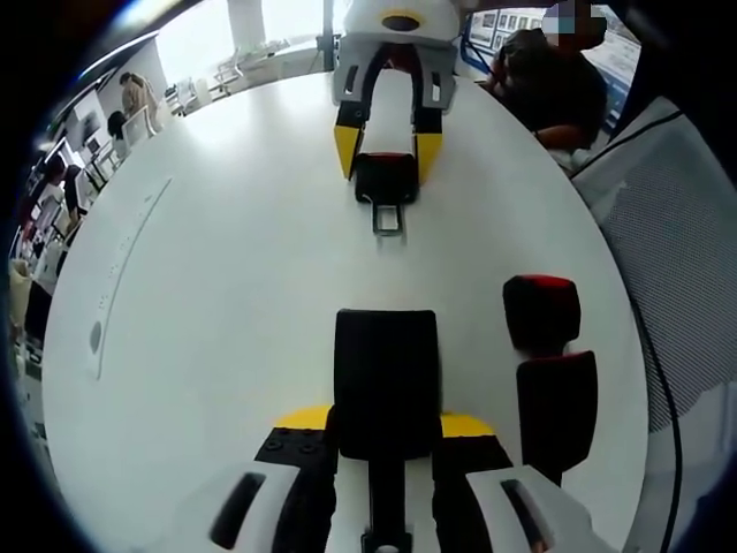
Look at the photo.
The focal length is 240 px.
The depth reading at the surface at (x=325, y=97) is 0.31 m.
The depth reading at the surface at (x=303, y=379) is 0.13 m.
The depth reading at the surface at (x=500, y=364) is 0.14 m.
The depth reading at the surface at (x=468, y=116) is 0.29 m.
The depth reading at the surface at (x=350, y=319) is 0.11 m.
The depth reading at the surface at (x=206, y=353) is 0.13 m.
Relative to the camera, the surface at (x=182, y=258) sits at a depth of 0.16 m.
